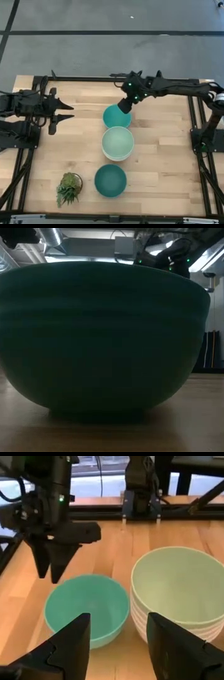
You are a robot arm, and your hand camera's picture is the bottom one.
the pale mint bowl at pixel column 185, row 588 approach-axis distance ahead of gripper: 283 millimetres.
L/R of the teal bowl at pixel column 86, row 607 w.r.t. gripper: Left.
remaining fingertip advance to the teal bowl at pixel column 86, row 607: 299 millimetres.
